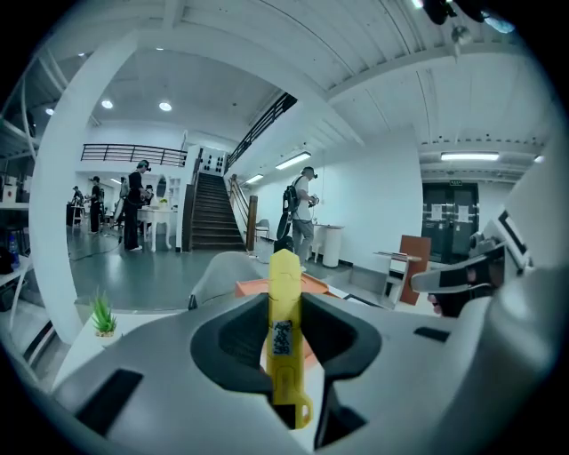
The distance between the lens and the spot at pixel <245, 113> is 5.07 metres.
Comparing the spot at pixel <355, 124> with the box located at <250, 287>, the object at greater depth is the spot at pixel <355, 124>.
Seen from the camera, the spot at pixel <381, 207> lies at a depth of 2.00 metres.
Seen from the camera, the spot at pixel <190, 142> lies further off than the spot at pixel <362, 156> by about 3.75 metres.
